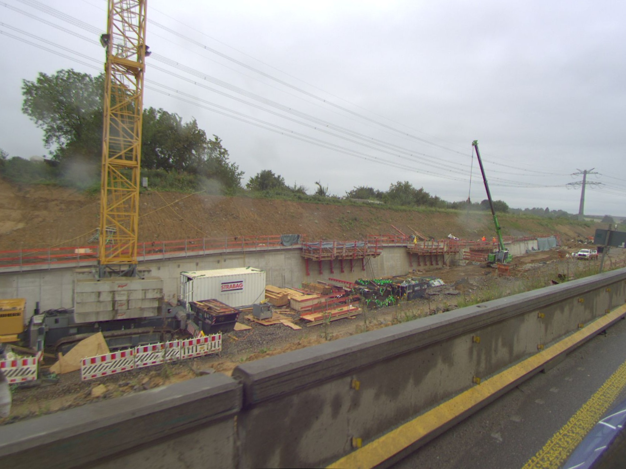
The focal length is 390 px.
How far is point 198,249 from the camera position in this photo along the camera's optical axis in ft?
113

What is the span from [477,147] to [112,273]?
4512 centimetres

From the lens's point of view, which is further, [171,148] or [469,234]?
[469,234]

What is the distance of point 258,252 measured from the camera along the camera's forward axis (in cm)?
3918

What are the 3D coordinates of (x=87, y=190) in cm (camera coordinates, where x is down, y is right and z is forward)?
(-488, -2618, 4416)

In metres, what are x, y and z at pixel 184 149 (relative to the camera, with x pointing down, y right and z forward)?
(-12.19, -19.10, 57.09)

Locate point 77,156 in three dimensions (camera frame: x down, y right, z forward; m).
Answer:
(-9.69, -30.35, 48.89)

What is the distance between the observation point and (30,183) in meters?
44.5

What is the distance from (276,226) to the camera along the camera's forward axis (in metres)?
47.1

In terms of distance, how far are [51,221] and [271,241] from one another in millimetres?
20923

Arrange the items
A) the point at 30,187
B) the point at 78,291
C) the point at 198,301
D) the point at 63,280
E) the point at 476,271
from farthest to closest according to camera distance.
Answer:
the point at 476,271 → the point at 30,187 → the point at 63,280 → the point at 198,301 → the point at 78,291

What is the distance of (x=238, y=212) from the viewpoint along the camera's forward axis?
152ft

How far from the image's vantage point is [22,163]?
46537mm

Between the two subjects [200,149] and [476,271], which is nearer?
[476,271]

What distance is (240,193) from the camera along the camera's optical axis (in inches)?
1987

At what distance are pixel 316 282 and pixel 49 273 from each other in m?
25.4

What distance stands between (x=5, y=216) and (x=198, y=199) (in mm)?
20022

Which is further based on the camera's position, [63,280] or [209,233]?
[209,233]

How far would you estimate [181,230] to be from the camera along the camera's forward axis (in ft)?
127

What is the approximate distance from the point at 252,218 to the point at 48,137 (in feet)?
84.8

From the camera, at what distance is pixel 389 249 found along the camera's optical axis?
53366 millimetres

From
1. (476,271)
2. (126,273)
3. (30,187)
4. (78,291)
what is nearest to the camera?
(78,291)

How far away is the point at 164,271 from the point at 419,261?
124ft
